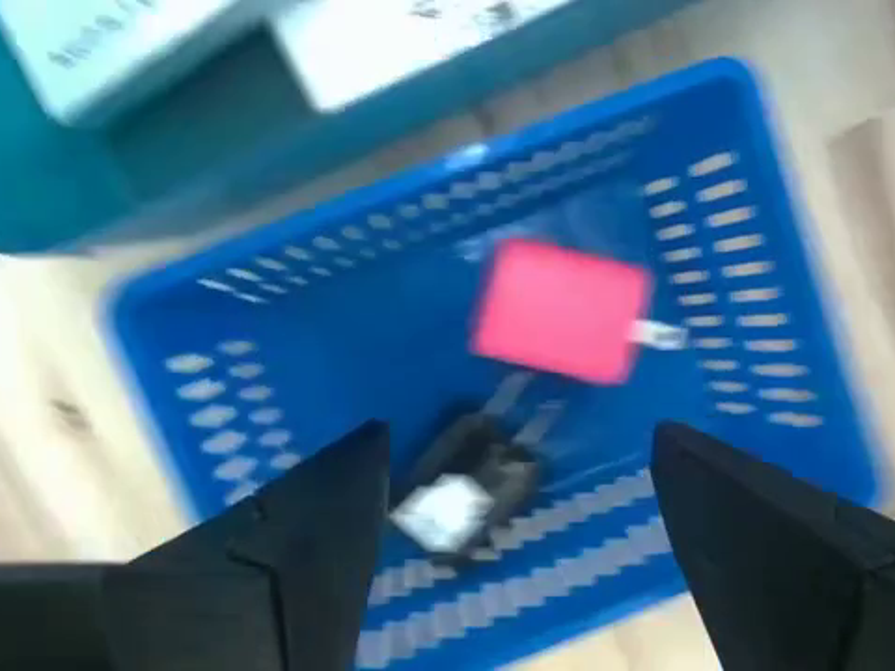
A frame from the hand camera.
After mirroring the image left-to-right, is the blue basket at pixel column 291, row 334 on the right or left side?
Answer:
right
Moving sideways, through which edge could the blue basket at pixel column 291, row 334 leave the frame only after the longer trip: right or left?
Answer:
right
